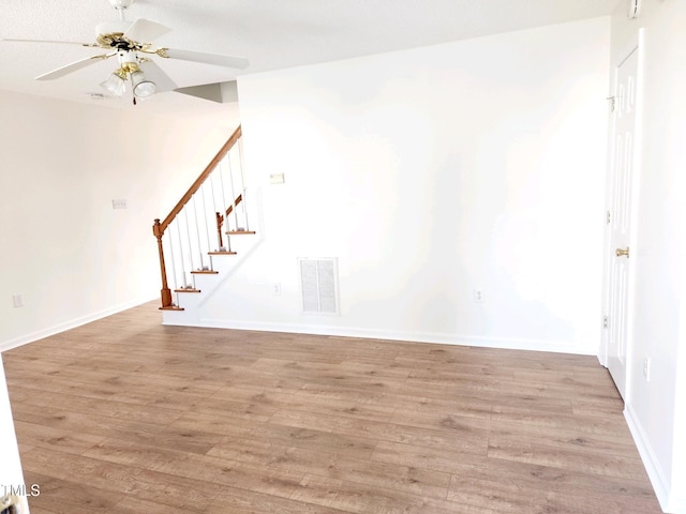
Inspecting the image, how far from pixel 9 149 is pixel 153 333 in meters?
2.25

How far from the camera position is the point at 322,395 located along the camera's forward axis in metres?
3.05

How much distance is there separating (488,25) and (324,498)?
321 centimetres

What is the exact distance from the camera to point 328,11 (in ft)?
9.33

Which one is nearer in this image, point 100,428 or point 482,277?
point 100,428

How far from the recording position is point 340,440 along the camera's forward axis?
2.49 meters

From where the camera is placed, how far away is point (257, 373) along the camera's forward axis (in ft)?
11.5

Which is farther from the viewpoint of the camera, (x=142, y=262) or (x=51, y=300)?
(x=142, y=262)

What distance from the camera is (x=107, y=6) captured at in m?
2.61

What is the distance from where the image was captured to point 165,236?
20.6 ft

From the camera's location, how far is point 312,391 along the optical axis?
123 inches

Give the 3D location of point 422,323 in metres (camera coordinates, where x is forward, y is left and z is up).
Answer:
(3.99, -0.71, -0.60)

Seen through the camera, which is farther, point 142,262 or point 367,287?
point 142,262

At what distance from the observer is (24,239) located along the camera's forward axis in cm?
448

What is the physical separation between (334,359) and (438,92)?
2.35m

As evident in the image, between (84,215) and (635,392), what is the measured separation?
540 cm

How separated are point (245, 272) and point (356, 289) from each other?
120 cm

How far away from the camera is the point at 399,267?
3.99m

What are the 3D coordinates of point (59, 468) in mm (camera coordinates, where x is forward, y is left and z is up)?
(2359, 1491, -1113)

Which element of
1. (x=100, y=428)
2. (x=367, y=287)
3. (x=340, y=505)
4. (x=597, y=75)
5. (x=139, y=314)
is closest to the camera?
(x=340, y=505)

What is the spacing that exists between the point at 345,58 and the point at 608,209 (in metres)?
2.42

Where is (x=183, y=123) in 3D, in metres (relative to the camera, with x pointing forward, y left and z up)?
(6.51, 2.31, 1.94)

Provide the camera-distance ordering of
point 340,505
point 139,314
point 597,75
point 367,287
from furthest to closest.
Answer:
point 139,314 > point 367,287 > point 597,75 > point 340,505
